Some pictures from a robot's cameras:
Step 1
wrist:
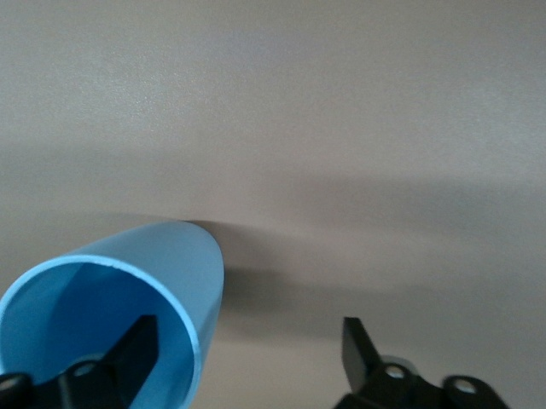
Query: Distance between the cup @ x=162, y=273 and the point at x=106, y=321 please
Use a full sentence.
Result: Measured point to point, the cup @ x=162, y=273 and the point at x=106, y=321 are 8.4 centimetres apart.
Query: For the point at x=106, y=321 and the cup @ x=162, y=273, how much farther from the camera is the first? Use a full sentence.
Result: Along the optical axis, the point at x=106, y=321 lies beyond the cup @ x=162, y=273 by 5.6 centimetres.
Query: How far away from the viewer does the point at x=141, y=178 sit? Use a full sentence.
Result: The point at x=141, y=178 appears at a camera distance of 21.2 centimetres.
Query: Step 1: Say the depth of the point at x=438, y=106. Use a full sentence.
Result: The point at x=438, y=106 sits 19.5 centimetres from the camera.
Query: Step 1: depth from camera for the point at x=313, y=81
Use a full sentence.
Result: The point at x=313, y=81 sits 19.6 centimetres from the camera.
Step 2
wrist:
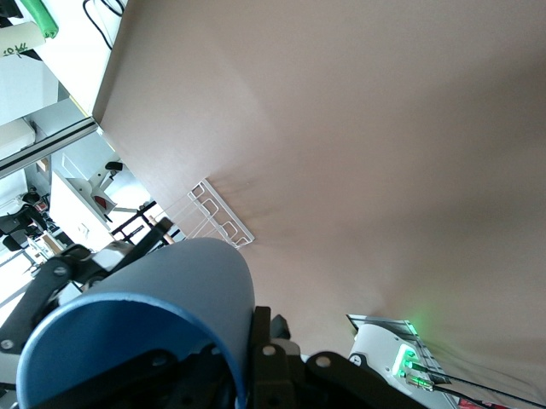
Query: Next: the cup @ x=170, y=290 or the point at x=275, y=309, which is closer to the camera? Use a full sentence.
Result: Of the cup @ x=170, y=290 and the point at x=275, y=309, the shallower in depth is the cup @ x=170, y=290.
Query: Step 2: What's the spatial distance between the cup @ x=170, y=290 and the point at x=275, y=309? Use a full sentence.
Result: The point at x=275, y=309 lies at a distance from the cup @ x=170, y=290 of about 114.5 centimetres.
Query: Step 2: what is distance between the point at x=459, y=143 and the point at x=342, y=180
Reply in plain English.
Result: Straight-line distance, the point at x=459, y=143 to the point at x=342, y=180: 21.6 centimetres.
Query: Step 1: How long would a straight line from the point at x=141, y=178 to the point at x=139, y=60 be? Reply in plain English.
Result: Straight-line distance, the point at x=141, y=178 to the point at x=139, y=60: 7.2 centimetres.
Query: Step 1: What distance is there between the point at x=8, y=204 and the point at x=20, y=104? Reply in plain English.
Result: Straight-line distance, the point at x=8, y=204 to the point at x=20, y=104: 6.7 centimetres.
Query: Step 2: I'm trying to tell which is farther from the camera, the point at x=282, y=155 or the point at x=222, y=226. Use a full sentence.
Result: Comparing the point at x=282, y=155 with the point at x=222, y=226, the object at greater depth is the point at x=222, y=226.
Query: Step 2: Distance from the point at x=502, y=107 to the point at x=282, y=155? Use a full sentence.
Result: The actual distance between the point at x=282, y=155 and the point at x=502, y=107 is close to 38.5 centimetres.
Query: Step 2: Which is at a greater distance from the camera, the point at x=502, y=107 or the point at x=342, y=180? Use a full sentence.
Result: Between the point at x=502, y=107 and the point at x=342, y=180, the one lying at greater depth is the point at x=342, y=180.
